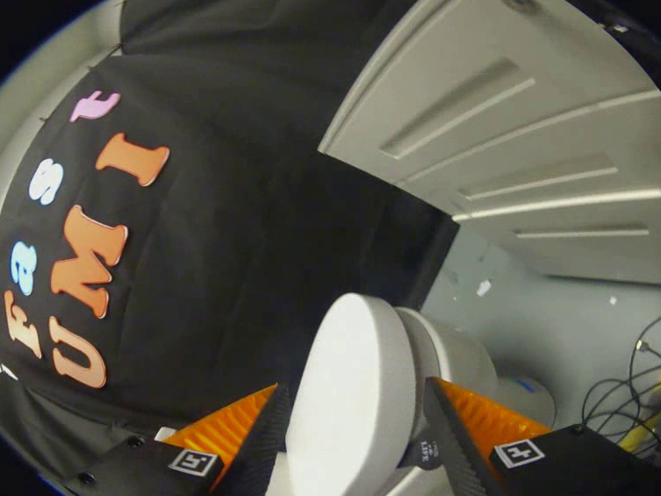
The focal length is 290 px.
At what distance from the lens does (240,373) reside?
98.2 centimetres

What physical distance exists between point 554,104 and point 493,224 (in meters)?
0.33

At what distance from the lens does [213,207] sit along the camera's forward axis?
0.96 m

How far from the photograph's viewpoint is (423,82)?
0.21 meters

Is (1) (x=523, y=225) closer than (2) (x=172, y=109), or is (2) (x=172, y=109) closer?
(1) (x=523, y=225)

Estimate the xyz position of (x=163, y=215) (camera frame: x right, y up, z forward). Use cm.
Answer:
(-59.3, 14.5, 89.8)

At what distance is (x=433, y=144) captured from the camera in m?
0.31

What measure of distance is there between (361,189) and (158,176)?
780 millimetres

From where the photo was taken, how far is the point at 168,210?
90.3 cm

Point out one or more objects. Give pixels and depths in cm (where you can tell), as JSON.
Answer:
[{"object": "toilet lid", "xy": [350, 412]}, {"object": "toilet bowl", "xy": [460, 359], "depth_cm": 29.4}]

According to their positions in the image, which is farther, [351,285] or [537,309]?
[351,285]

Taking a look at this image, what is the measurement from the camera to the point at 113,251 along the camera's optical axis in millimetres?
828

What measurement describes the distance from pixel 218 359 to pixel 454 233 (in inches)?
45.33

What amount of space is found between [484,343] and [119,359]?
4.452 feet

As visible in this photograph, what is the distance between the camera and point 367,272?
3.740ft

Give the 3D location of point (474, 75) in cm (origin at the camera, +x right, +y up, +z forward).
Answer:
(11.2, 17.0, 17.5)

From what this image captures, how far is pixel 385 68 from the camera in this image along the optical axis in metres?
0.21

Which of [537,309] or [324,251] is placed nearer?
[537,309]
